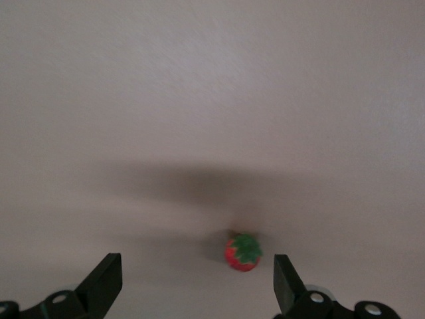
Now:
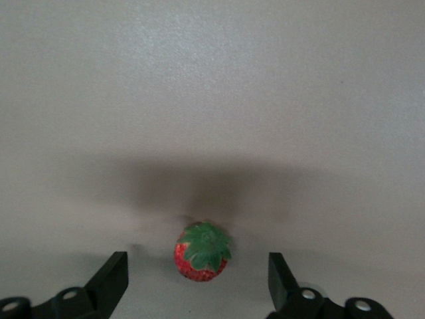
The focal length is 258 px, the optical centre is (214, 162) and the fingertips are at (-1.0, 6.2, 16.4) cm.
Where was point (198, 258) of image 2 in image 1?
[243, 257]
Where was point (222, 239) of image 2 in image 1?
[255, 243]
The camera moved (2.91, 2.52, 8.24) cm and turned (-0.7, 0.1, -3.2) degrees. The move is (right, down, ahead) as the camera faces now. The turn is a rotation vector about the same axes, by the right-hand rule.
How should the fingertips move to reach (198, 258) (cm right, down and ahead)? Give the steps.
Match in image 1: (243, 257)
Lens distortion: small
Without the rotation = (243, 257) rotated by (0.7, -0.1, 3.2) degrees = (237, 255)
Disparity in x = 237 - 198 = 39 px
Pixels from centre = 237 - 214 = 23 px
Depth = (focal length * move right - pixels from centre * move ahead) / disparity = (258 * 2.91 - 23 * 8.24) / 39 = (750.78 - 189.52) / 39 = 561.26 / 39 = 14.4 cm
Right of the camera = (x - centre x) * depth / focal length = (198 - 214) * 14.4 / 258 = -0.9 cm
Down from the camera = (y - centre y) * depth / focal length = (258 - 162) * 14.4 / 258 = 5.4 cm
Offset = (right, down, depth) - fingertips = (-0.9, 5.4, 14.4) - (-1.0, 6.2, 16.4) = (0.1, -0.8, -2.0) cm
Between the fingers? maybe
